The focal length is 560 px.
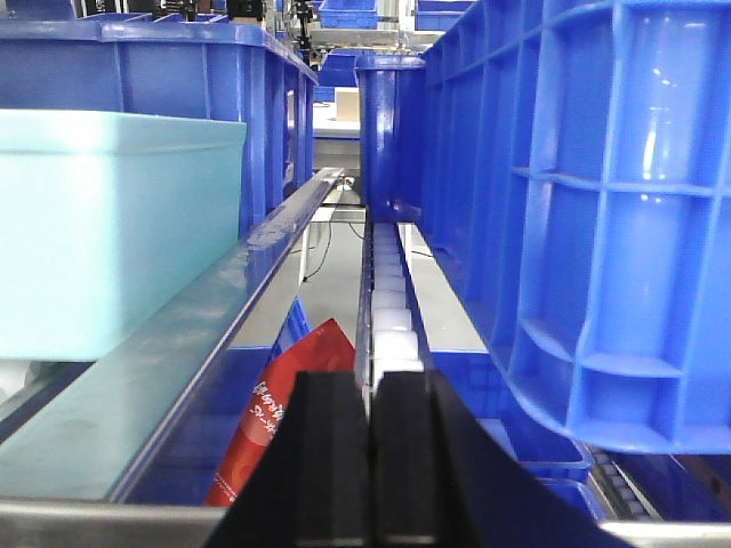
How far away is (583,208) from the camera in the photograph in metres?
0.182

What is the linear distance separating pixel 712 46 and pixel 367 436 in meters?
0.152

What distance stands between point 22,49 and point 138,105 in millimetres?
88

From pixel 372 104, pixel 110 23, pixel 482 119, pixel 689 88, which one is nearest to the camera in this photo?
pixel 689 88

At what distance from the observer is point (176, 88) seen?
1.441 feet

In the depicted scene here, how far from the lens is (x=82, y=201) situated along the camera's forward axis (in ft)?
0.768

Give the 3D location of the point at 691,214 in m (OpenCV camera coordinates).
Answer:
(0.098, -0.012, 0.170)

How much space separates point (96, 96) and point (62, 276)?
0.793 feet

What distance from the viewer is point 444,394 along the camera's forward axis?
9.9 centimetres

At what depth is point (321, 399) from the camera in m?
0.097

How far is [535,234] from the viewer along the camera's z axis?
208 mm

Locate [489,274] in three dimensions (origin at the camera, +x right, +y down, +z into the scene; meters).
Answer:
(0.064, 0.010, 0.289)

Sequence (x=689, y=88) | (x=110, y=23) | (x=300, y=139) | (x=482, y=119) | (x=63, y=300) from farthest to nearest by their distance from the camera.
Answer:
(x=300, y=139), (x=110, y=23), (x=482, y=119), (x=63, y=300), (x=689, y=88)

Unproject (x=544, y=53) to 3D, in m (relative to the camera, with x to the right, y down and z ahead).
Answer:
(0.062, -0.070, 0.196)

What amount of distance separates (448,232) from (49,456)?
306mm

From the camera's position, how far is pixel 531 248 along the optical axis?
0.690 feet

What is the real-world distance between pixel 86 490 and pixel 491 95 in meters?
0.232

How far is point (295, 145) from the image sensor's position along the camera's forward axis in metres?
0.691

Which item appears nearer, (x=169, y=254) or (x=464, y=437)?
(x=464, y=437)

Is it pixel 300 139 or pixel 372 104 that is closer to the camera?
pixel 372 104

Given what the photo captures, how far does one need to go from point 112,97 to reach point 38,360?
0.824 ft

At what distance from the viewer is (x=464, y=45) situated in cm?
34.4

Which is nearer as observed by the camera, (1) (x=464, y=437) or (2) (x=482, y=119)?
(1) (x=464, y=437)
